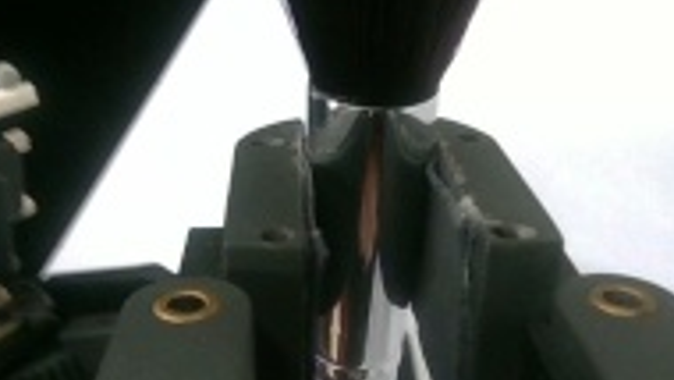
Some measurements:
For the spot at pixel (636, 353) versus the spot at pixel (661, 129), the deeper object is the spot at pixel (661, 129).
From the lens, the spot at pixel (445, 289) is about 0.085 m away.
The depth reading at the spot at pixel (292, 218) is 0.081 m.
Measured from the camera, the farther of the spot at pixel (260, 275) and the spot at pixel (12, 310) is the spot at pixel (12, 310).
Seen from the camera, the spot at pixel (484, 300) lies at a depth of 0.078 m.
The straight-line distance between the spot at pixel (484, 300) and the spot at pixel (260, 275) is 0.023 m.
